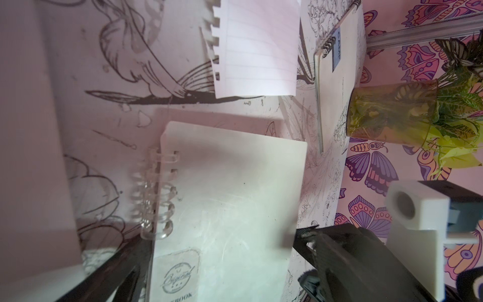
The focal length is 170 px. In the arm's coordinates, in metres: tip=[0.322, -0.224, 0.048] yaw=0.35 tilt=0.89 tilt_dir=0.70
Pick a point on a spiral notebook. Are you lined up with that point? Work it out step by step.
Spiral notebook: at (224, 205)
Where the gripper would land if lowered vertically: (202, 223)
Offset right in the image ≈ 0.018 m
Offset up in the image ≈ 0.006 m
Image right, in the arm's axes = (cos(yaw), sin(yaw)) = (cos(0.35), sin(0.35)) = (0.939, 0.343)
Image up, in the arm's axes = (-sin(yaw), cos(yaw)) = (-0.343, 0.939)
Move = offset right × image right + offset up × image up = 0.018 × (0.939, 0.343) + 0.006 × (-0.343, 0.939) = (0.015, 0.012) m
New position = tip + move = (0.322, -0.224) + (0.015, 0.012) = (0.337, -0.212) m
Distance to move = √(0.015² + 0.012²) = 0.019 m
Lined up (within 0.02 m)? 0.019 < 0.02, so yes
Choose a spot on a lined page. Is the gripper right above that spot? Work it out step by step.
Lined page: at (255, 50)
Where the gripper would land if lowered vertically: (202, 223)
Offset right in the image ≈ 0.060 m
Offset up in the image ≈ 0.113 m
Image right, in the arm's axes = (cos(yaw), sin(yaw)) = (cos(0.35), sin(0.35)) = (0.939, 0.343)
Image up, in the arm's axes = (-sin(yaw), cos(yaw)) = (-0.343, 0.939)
Move = offset right × image right + offset up × image up = 0.060 × (0.939, 0.343) + 0.113 × (-0.343, 0.939) = (0.018, 0.127) m
New position = tip + move = (0.322, -0.224) + (0.018, 0.127) = (0.340, -0.097) m
Distance to move = √(0.018² + 0.127²) = 0.128 m
Lined up (within 0.02 m)? 0.128 ≥ 0.02, so no
